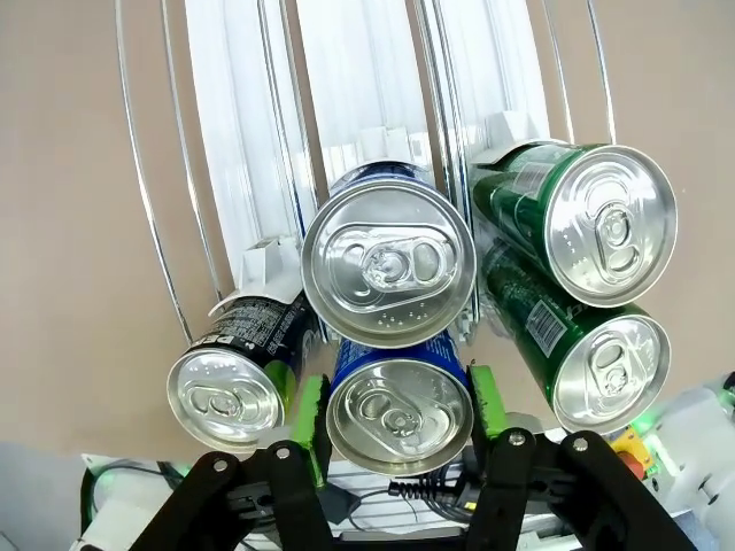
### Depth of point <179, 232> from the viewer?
26.6 centimeters

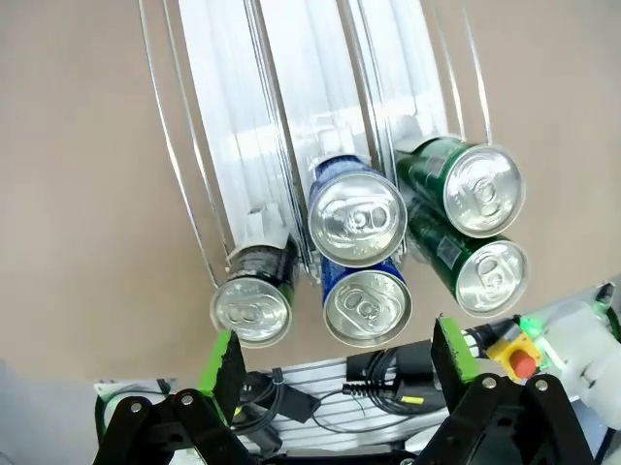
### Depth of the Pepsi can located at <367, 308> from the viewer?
19.5 centimeters

